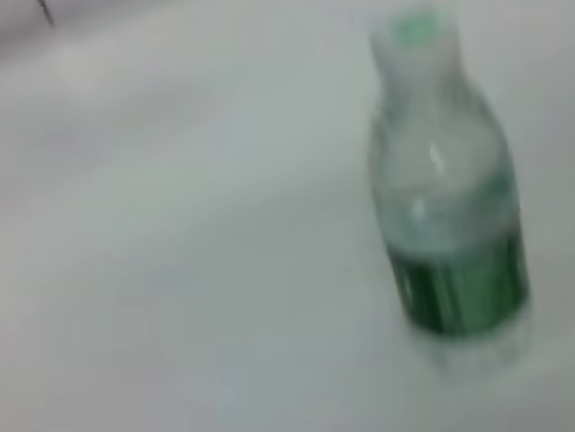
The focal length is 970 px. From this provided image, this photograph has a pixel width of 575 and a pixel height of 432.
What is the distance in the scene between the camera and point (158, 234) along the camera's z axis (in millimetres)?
600

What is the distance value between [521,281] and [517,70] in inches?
10.12

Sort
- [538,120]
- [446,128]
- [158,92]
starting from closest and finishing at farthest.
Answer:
[446,128]
[538,120]
[158,92]

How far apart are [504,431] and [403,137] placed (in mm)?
141

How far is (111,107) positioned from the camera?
29.14 inches

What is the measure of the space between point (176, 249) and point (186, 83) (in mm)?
198

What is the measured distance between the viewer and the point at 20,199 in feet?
2.20

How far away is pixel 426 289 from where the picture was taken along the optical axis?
416mm

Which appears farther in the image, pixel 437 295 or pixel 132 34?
pixel 132 34

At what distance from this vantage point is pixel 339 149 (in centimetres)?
62.3

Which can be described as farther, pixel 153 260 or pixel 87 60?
pixel 87 60

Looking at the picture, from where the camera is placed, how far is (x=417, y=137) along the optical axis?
1.223ft

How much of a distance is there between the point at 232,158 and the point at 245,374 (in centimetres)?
19.7

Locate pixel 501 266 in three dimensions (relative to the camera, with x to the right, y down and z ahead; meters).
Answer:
(0.091, 0.021, 0.407)

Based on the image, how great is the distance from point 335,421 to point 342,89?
11.61 inches

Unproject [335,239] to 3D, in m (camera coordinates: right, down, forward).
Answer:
(0.027, 0.013, 0.553)

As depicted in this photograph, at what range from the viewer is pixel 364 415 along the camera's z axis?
1.469 feet

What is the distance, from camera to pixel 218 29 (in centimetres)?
80.0

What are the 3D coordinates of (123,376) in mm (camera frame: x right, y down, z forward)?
(-84, 83, 511)

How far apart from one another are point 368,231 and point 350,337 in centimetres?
8.3

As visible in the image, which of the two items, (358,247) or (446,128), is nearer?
(446,128)

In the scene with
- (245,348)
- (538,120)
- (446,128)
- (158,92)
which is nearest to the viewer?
(446,128)

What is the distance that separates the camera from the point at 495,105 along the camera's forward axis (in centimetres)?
61.7
